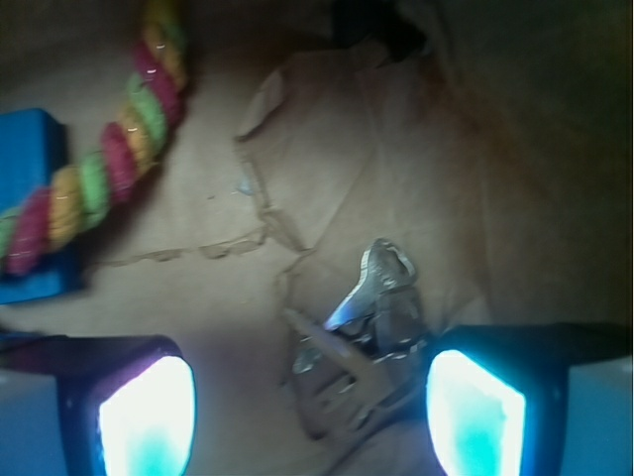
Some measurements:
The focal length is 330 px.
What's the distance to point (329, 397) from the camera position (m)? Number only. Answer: 0.126
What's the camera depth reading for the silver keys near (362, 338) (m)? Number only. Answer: 0.122
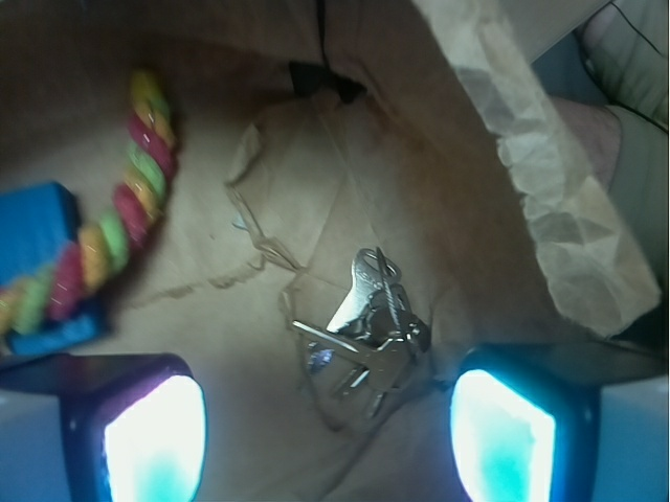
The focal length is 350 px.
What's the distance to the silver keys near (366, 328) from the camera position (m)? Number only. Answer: 0.151
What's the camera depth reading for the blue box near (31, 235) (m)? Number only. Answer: 0.116
